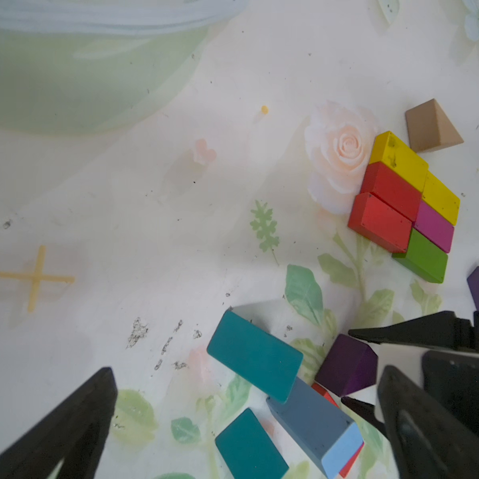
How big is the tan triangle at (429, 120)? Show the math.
Physical size ≈ 4.6 cm
Endpoints: (424, 102), (438, 149)
Apparent size = √((438 - 424)² + (149 - 102)²) = 49 px
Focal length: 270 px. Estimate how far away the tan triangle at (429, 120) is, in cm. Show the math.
Depth = focal length · physical size / apparent size = 270 · 4.6 / 49 = 25.3 cm
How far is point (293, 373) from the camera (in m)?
0.16
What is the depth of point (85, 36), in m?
0.16
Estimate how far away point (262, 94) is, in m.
0.20
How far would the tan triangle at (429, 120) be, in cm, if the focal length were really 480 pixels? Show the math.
Depth = focal length · physical size / apparent size = 480 · 4.6 / 49 = 45.1 cm
